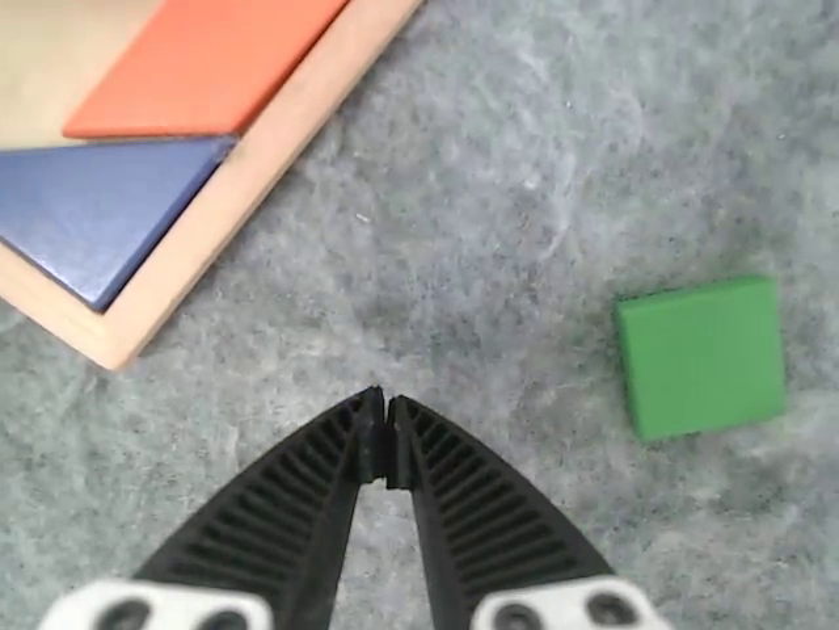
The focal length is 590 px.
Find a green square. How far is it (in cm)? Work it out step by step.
Pixel: (702, 356)
Edge pixels: (624, 370), (781, 343)
Size in pixels = sqrt((781 - 624)^2 + (370 - 343)^2) = 159 px
True size: about 3.7 cm
Distance = focal length * true size / size in pixels = 590 * 3.7 / 159 = 13.7 cm
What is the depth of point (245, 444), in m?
0.149
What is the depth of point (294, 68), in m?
0.124
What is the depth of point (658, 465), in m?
0.160
